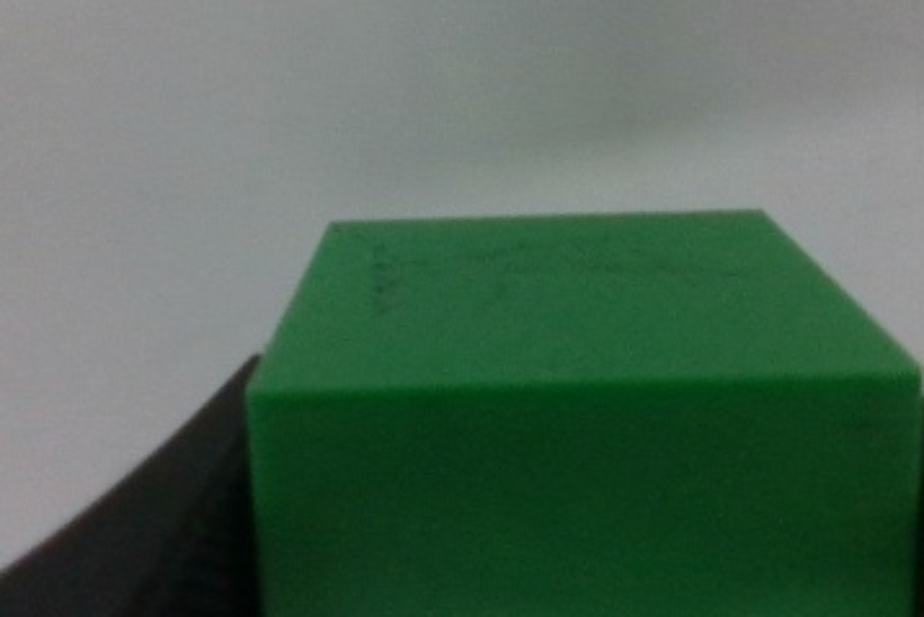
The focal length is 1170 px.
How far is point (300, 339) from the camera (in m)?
0.111
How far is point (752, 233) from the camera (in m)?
0.148
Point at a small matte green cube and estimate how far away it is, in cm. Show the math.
Location: (587, 406)
Edge pixels: (249, 414), (920, 414)
Span in pixels = 920 - 249 = 671 px
True span ~ 5.6 cm
Depth = focal length * true span / span in pixels = 1170 * 5.6 / 671 = 9.8 cm
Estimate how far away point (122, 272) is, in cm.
18.1
